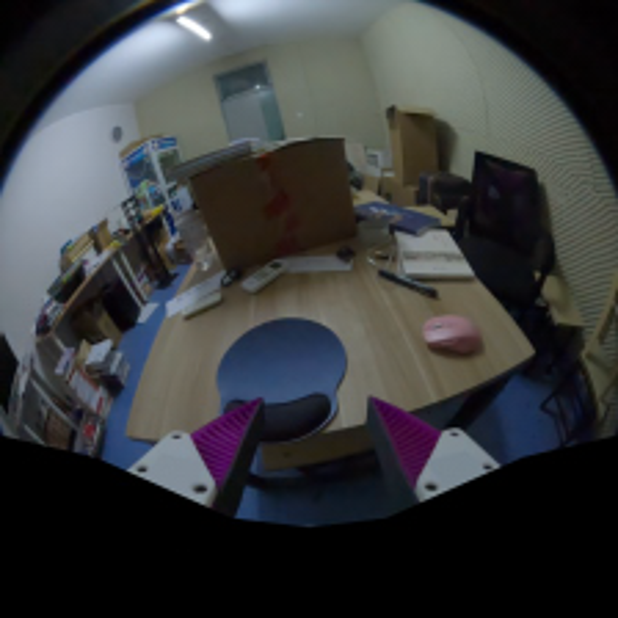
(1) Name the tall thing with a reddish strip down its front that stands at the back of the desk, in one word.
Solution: Box
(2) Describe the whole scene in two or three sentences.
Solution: A fisheye view shows a cluttered office with a light wooden desk in the middle, holding a dark blue pad, a pink mouse and various other items. Shelves and piles of things line the left side, and a dark chair stands on the right. Two gripper fingers with purple ridged pads reach in from the bottom.
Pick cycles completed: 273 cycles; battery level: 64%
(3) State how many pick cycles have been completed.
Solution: 273 pick cycles have been completed.
(4) So how far is the spot at column 434, row 406 from the large cardboard box seen at column 277, row 200? Use inches.
Solution: 22.9 inches.
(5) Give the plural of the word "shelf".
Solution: The plural of "shelf" is "shelves".
(6) How far apart are the pink mouse seen at column 451, row 335 and the wooden table seen at column 332, row 299 in real space, point to point? Use inches.
Solution: 10.1 inches.
(7) I need to know which of the large cardboard box seen at column 277, row 200 and the pink mouse seen at column 451, row 335 is farther from the camera.
Solution: The large cardboard box.
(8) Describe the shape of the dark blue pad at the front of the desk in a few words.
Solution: Rounded, with a raised front edge
